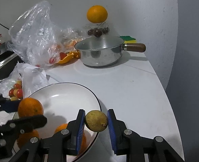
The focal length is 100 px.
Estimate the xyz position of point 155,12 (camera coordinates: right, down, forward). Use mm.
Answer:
(315, -385, 426)

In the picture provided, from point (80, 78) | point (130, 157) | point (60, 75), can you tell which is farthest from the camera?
point (60, 75)

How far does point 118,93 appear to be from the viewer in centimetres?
22.2

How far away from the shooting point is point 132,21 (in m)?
0.489

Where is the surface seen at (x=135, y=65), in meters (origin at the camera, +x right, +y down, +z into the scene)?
(0.111, -0.047, 0.309)

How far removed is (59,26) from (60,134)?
25.59 inches

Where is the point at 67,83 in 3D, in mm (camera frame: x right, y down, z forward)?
(-67, 6, 217)

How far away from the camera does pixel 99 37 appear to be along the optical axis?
0.318m

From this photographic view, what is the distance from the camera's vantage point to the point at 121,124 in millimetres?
93

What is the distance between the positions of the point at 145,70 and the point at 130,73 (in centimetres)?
4.9

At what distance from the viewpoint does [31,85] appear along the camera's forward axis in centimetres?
27.1

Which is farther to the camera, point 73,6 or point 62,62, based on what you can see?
point 73,6

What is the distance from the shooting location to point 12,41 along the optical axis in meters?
0.295

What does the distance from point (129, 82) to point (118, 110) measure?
0.090 metres

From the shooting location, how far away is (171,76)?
0.413m

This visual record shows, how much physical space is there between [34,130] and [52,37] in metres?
0.336

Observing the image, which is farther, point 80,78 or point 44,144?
point 80,78

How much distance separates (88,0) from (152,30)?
1.289ft

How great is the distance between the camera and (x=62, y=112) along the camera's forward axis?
0.613ft

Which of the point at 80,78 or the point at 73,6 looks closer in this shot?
the point at 80,78

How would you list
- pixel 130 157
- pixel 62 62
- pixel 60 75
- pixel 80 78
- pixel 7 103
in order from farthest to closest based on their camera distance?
1. pixel 62 62
2. pixel 60 75
3. pixel 80 78
4. pixel 7 103
5. pixel 130 157

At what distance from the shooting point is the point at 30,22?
29.3cm

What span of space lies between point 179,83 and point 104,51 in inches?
13.54
